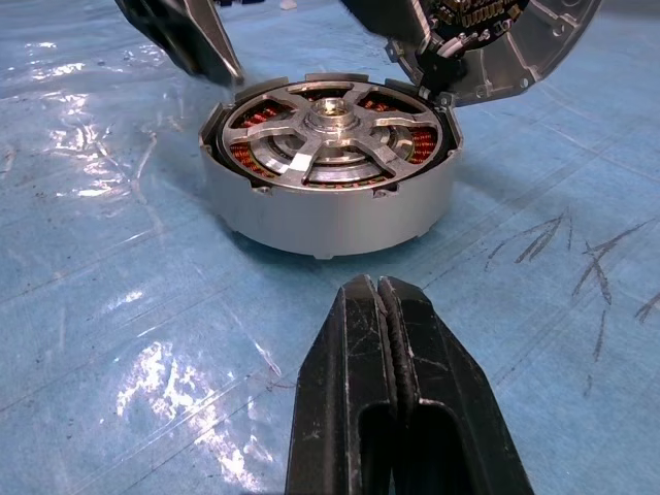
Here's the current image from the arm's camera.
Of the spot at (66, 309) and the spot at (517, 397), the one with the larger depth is the spot at (66, 309).
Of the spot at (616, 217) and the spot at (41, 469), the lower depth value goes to the spot at (41, 469).
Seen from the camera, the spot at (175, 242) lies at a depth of 6.0 inches.
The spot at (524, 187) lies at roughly 6.7 inches from the camera.
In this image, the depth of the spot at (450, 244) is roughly 5.8 inches.
